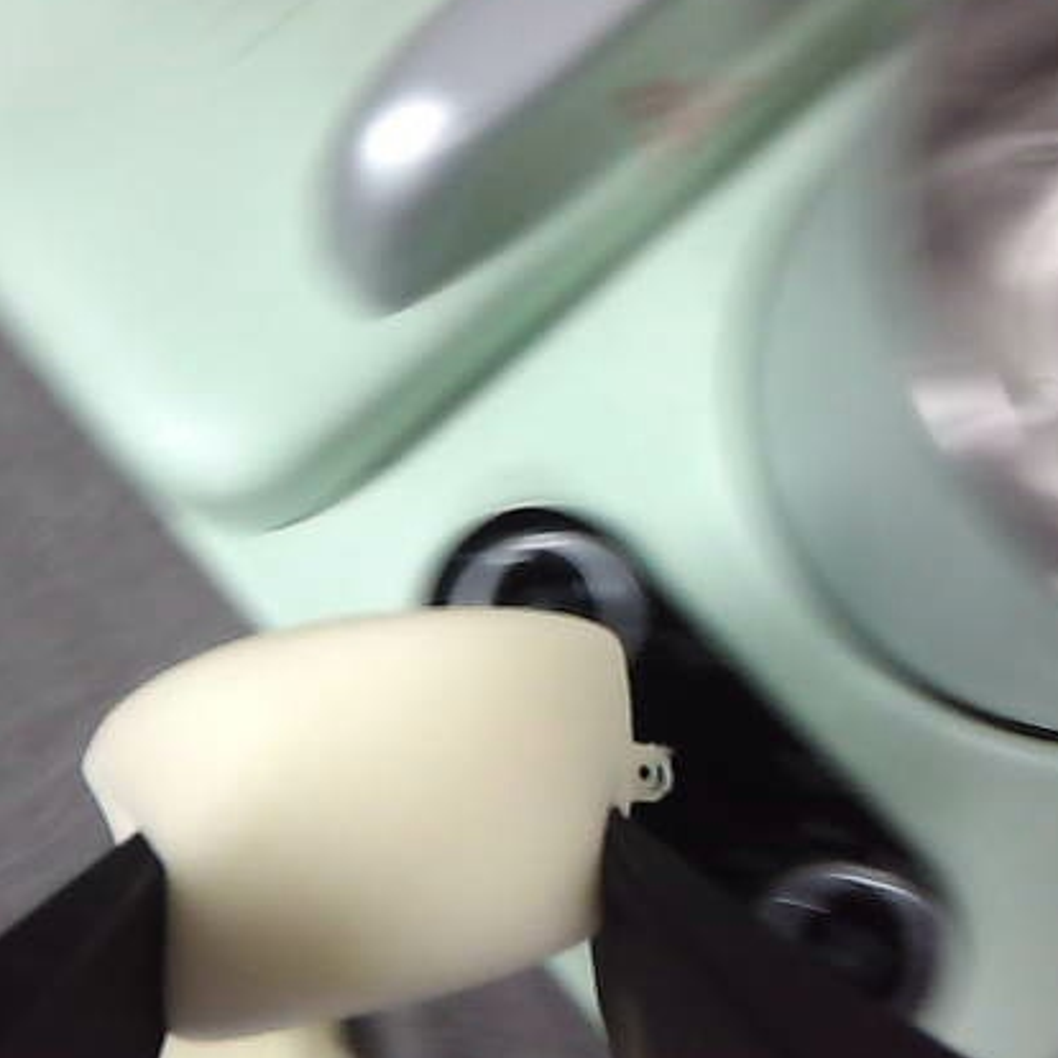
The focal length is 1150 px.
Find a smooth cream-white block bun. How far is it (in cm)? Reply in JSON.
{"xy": [369, 801], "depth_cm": 10.6}
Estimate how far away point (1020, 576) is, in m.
0.166
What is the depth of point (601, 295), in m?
0.246
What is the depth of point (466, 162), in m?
0.187
